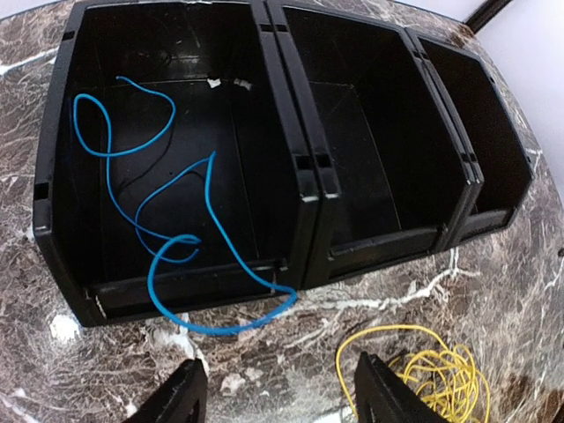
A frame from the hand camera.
Operator: At what distance from the camera does point x=422, y=218 appear? Measure in centimetres.
Robot: 21.0
Operator: Which of point x=137, y=307 or point x=312, y=20 is the shorter distance from the camera?
Robot: point x=137, y=307
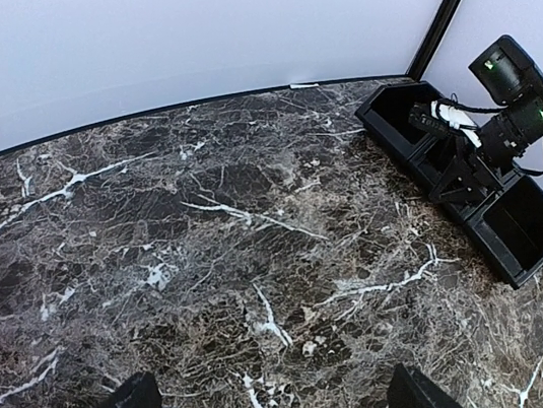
Operator: At what distance from the camera does point x=8, y=298 appear? Measure in centimetres.
Robot: 26.0
Operator: Which of point x=177, y=190 or point x=418, y=70 is the shorter distance from the camera?
Robot: point x=177, y=190
